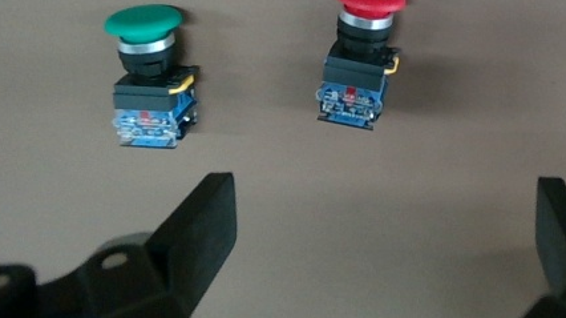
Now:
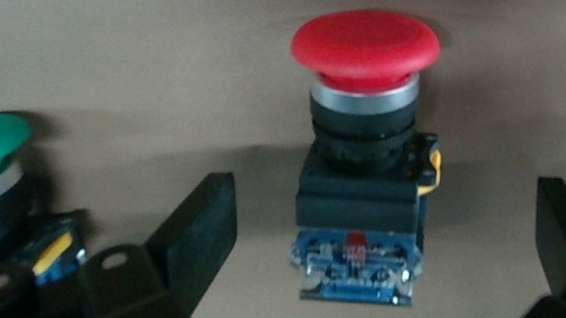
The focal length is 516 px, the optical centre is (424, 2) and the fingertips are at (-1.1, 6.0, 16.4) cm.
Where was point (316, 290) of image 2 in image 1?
[326, 116]
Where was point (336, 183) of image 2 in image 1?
[344, 61]
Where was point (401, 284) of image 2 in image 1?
[369, 118]
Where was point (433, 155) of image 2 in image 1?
[395, 57]
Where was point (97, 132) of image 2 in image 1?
[215, 24]
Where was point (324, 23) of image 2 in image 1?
out of view
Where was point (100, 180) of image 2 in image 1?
[211, 50]
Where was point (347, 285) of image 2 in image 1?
[342, 115]
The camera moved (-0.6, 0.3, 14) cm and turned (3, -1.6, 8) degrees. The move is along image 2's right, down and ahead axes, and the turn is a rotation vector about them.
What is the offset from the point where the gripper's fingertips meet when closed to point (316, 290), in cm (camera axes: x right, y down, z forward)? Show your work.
Match in image 1: (326, 116)
Lens distortion: small
Corrected for the turn = (326, 116) rotated by (-3, 1.6, -8) degrees = (358, 156)
Disparity in y = 156 − 290 = -134 px
Pixels from centre = 156 − 2 = 154 px
Depth = (focal length × move down − pixels from centre × move ahead) ÷ disparity = (516 × 0.3 − 154 × 14) ÷ (-134) = (154.8 − 2156) ÷ (-134) = -2001.2 ÷ (-134) = 14.9 cm
Right of the camera = (x − centre x) × depth ÷ focal length = (316 − 424) × 14.9 ÷ 516 = -3.1 cm
Down from the camera = (y − centre y) × depth ÷ focal length = (290 − 2) × 14.9 ÷ 516 = 8.3 cm
From the fingertips = (right, down, depth) − fingertips = (-3.1, 8.3, 14.9) − (-1.1, 6.0, 16.4) = (-2.0, 2.3, -1.5) cm
Is that point where the fingertips would close? no
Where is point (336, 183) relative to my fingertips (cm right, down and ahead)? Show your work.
Match in image 1: (344, 61)
Lens distortion: small
Corrected for the turn = (344, 61) rotated by (-3, 1.6, -8) degrees = (369, 98)
Disparity in y = 98 − 183 = -85 px
Pixels from centre = 98 − 2 = 96 px
Depth = (focal length × move down − pixels from centre × move ahead) ÷ disparity = (516 × 0.3 − 96 × 14) ÷ (-85) = (154.8 − 1344) ÷ (-85) = -1189.2 ÷ (-85) = 14.0 cm
Right of the camera = (x − centre x) × depth ÷ focal length = (336 − 424) × 14.0 ÷ 516 = -2.4 cm
Down from the camera = (y − centre y) × depth ÷ focal length = (183 − 2) × 14.0 ÷ 516 = 4.9 cm
From the fingertips = (right, down, depth) − fingertips = (-2.4, 4.9, 14.0) − (-1.1, 6.0, 16.4) = (-1.3, -1.1, -2.4) cm
Is that point where the fingertips would close? maybe
